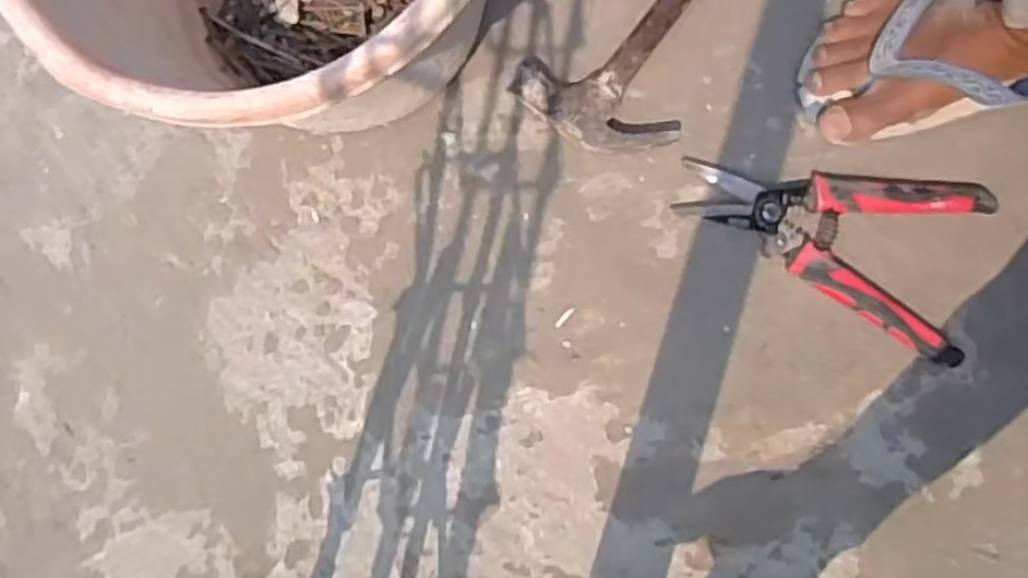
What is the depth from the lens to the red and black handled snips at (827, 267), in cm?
58.2
